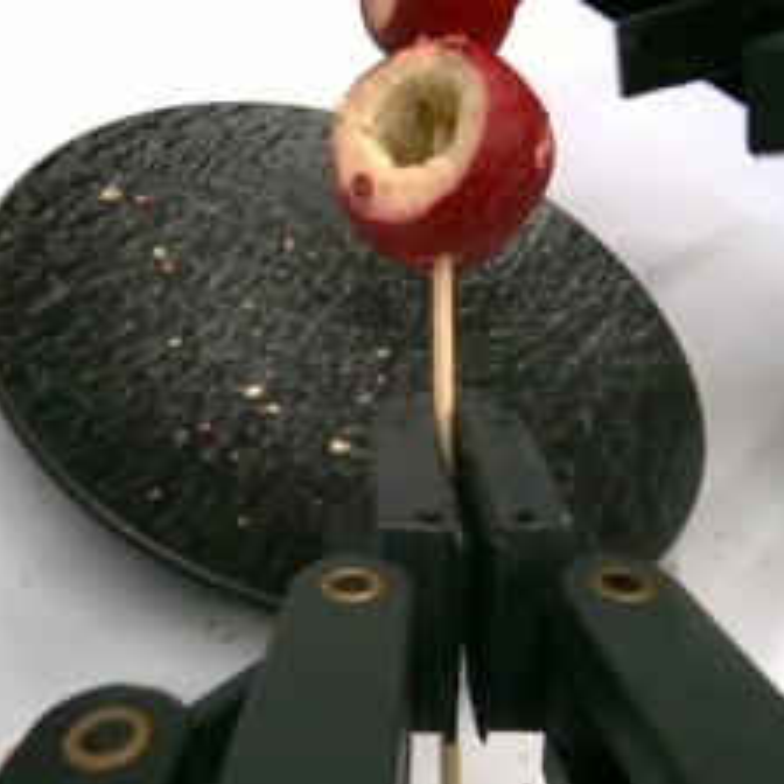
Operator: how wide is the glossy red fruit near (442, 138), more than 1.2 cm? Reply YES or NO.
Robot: YES.
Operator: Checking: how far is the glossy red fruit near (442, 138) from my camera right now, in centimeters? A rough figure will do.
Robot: 9 cm.
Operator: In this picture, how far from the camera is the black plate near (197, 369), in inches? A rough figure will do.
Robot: 8 in.
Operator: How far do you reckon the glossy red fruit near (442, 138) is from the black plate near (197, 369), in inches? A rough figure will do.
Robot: 5 in.
